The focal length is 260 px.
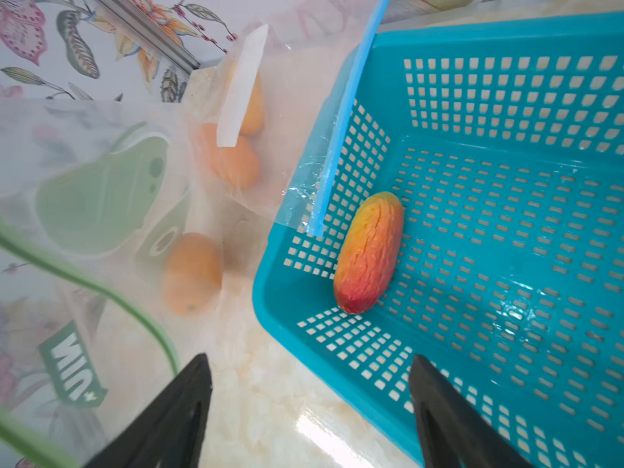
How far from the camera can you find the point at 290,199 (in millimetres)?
243

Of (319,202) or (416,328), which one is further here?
(416,328)

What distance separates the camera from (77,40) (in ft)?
1.606

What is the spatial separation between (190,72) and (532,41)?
694mm

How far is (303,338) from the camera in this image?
0.211 m

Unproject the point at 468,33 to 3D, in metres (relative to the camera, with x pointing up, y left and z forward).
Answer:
(0.138, -0.116, 0.187)

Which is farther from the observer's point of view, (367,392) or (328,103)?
(328,103)

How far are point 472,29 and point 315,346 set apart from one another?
25.1 cm

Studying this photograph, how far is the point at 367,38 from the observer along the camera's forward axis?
22.7 cm

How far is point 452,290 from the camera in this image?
0.249 metres

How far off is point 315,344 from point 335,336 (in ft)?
0.083

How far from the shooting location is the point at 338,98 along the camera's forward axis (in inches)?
9.34

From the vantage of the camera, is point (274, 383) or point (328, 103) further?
point (274, 383)

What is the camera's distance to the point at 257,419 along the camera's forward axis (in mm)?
336

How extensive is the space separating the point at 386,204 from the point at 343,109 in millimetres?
92

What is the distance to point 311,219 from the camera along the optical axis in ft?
0.760

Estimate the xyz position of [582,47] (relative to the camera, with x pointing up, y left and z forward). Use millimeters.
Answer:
(108, -169, 157)

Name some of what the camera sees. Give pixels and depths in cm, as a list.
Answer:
- blue basket (536, 36): 16.5 cm
- mango (369, 254): 24.6 cm
